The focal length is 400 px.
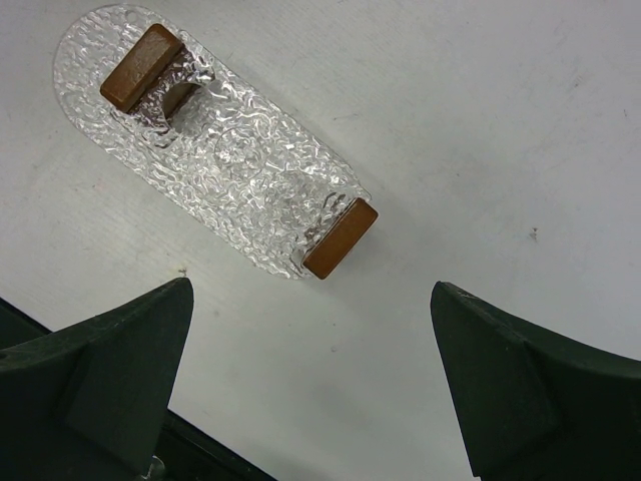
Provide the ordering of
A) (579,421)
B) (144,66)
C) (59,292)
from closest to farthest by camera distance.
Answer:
(579,421)
(144,66)
(59,292)

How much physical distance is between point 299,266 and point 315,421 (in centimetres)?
14.1

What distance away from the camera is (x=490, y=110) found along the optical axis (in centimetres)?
34.7

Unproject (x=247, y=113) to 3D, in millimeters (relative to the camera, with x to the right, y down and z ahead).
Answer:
(-60, -106, 332)

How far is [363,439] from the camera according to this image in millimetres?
357

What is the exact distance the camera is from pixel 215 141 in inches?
13.07

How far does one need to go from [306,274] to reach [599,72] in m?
0.319

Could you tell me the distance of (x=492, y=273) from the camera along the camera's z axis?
1.165 ft

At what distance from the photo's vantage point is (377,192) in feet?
1.130

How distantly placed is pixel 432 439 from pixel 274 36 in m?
0.384

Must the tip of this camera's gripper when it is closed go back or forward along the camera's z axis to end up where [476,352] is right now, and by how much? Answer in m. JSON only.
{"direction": "back", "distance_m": 0.043}

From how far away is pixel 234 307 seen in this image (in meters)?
0.342

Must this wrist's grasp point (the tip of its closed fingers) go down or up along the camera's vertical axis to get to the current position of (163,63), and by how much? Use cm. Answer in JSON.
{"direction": "up", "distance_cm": 13.2}

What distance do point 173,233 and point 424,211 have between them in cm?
21.8

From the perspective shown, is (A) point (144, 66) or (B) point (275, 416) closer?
(A) point (144, 66)

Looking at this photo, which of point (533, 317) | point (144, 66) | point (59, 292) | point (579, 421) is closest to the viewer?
point (579, 421)

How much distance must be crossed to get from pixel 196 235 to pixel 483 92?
0.280 meters

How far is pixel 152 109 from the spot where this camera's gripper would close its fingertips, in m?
0.188

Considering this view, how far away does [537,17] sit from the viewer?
0.345m

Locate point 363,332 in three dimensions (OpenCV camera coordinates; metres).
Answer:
(0.040, 0.083, 0.351)

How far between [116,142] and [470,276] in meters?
0.327

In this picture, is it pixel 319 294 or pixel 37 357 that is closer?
pixel 37 357

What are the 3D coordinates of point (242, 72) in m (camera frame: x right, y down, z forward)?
(-0.064, -0.140, 0.331)

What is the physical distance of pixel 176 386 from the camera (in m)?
0.343

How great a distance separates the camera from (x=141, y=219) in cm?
33.2

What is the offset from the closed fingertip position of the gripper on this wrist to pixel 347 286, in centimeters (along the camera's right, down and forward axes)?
(2.8, 2.3, 19.8)

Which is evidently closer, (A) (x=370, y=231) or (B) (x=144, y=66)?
(B) (x=144, y=66)
